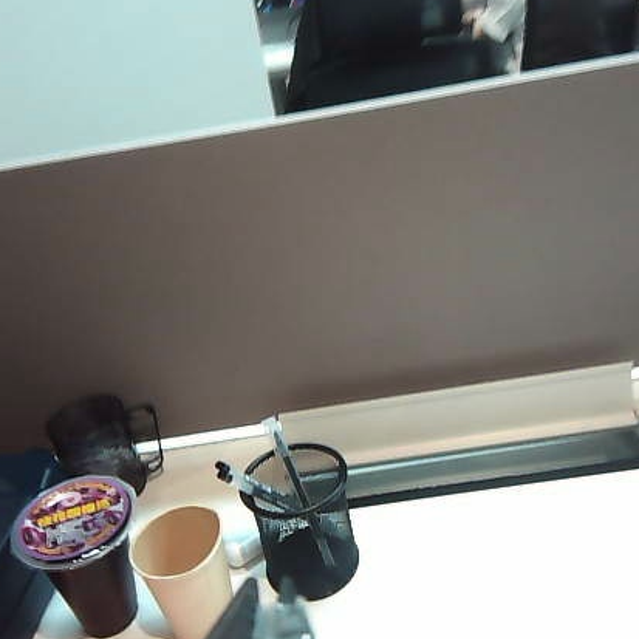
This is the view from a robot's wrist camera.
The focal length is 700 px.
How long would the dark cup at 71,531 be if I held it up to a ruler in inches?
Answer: 4.3
